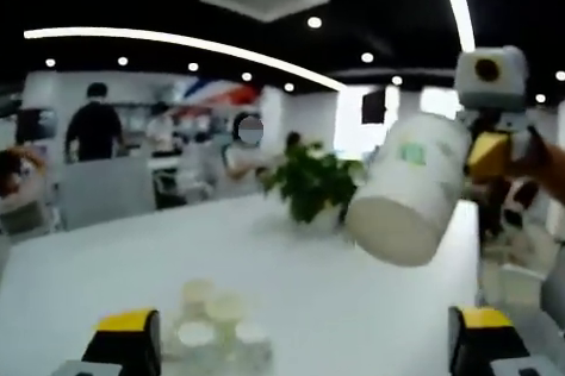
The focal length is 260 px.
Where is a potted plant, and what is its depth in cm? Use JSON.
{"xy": [315, 183], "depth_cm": 78.0}
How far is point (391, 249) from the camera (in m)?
0.127
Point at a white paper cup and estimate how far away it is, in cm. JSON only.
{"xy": [254, 344], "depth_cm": 29.7}
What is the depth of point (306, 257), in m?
0.731
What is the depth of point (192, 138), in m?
4.575
